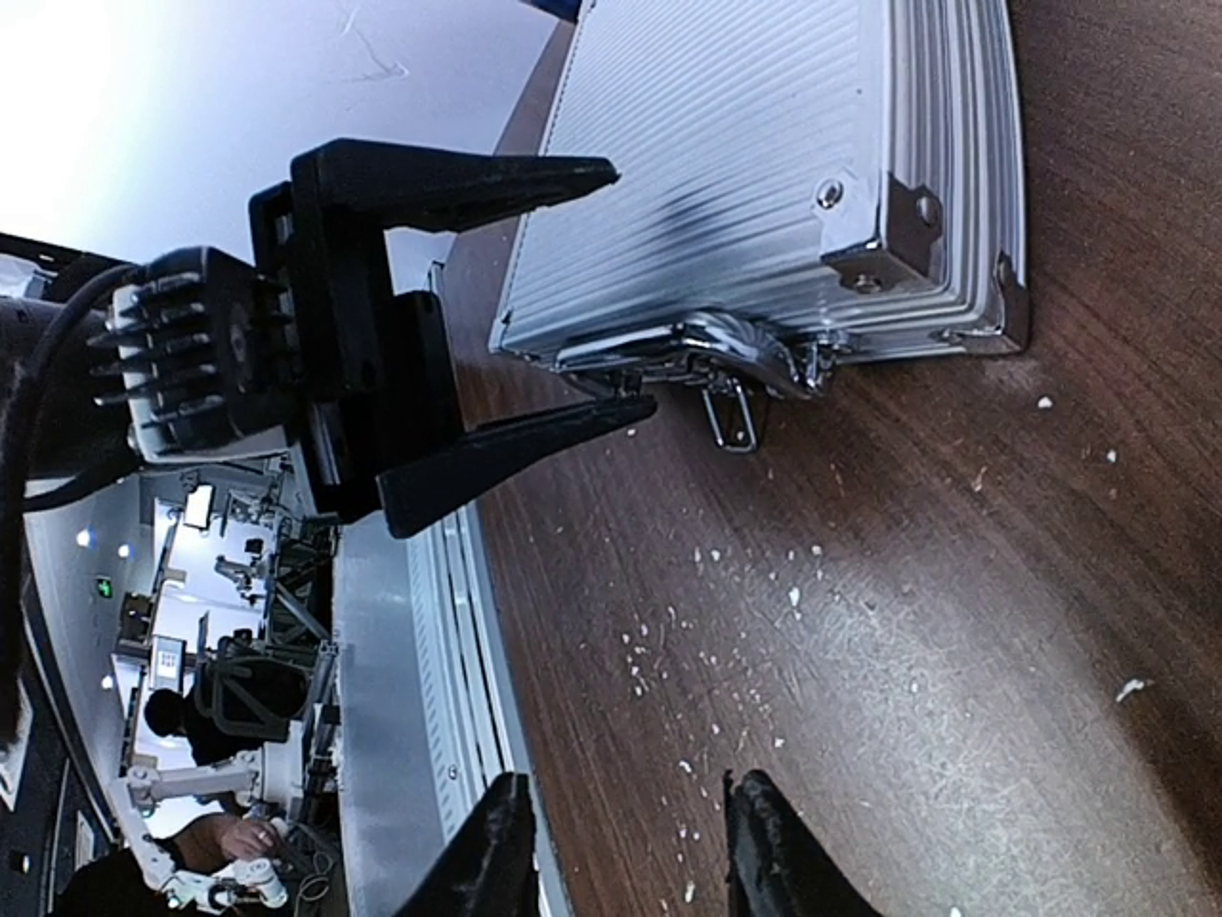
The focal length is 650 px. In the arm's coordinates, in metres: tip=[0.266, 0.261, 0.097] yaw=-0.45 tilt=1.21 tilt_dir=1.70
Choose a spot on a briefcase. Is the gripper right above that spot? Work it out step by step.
Briefcase: pixel (812, 214)
Spot straight below the gripper: (922, 765)
Gap right in the picture ≈ 0.039 m (measured in the arm's xy plane; from this camera angle, the point appears left of the landing spot)
Gap up in the picture ≈ 0.106 m
Picture right, in the arm's axes = (cos(yaw), sin(yaw)) = (cos(-0.45), sin(-0.45)) = (0.900, -0.435)
Picture up, in the arm's axes = (-sin(yaw), cos(yaw)) = (0.435, 0.900)
Move = gap right × picture right + gap up × picture up = 0.039 × (0.900, -0.435) + 0.106 × (0.435, 0.900) = (0.081, 0.078) m
New position = tip + move = (0.266, 0.261) + (0.081, 0.078) = (0.347, 0.339) m
Distance to move = √(0.081² + 0.078²) = 0.112 m
Lined up (within 0.02 m)? 0.112 ≥ 0.02, so no
